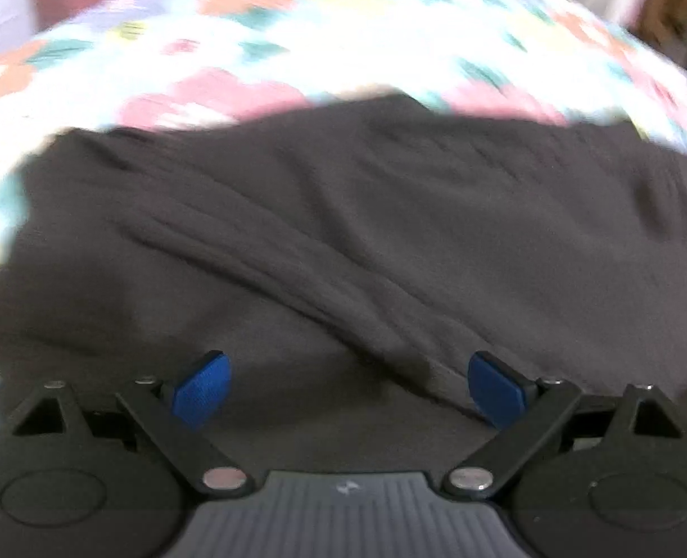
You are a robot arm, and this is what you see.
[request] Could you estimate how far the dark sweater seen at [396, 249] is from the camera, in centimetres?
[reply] 23.9 centimetres or so.
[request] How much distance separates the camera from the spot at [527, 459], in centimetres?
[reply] It's 6.5 centimetres away.
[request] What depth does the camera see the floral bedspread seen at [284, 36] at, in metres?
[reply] The camera is 0.388 metres from the floral bedspread seen at [284, 36].
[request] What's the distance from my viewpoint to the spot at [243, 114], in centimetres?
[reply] Roughly 31.1 centimetres.
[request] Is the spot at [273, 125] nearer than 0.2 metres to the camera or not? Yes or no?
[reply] No
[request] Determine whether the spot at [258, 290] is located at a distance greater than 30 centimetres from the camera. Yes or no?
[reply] No
